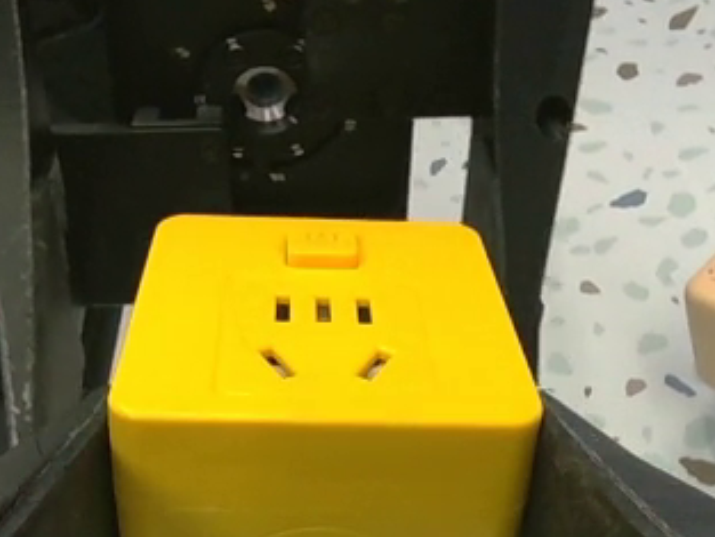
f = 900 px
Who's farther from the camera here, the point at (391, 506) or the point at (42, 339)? The point at (42, 339).
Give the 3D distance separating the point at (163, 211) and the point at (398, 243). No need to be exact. About 3 in.
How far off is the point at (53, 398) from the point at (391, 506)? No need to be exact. About 3 in.
